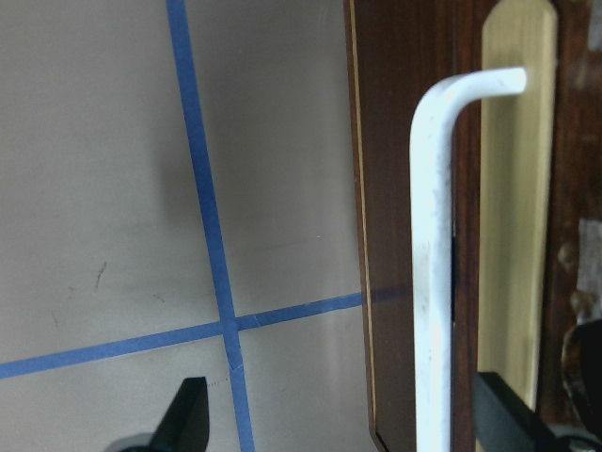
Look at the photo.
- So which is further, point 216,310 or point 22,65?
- Point 216,310 is more distant.
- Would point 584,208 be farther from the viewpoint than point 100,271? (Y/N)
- N
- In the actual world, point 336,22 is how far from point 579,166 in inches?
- I'd say 7.4 inches.
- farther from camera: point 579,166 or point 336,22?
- It's point 336,22.
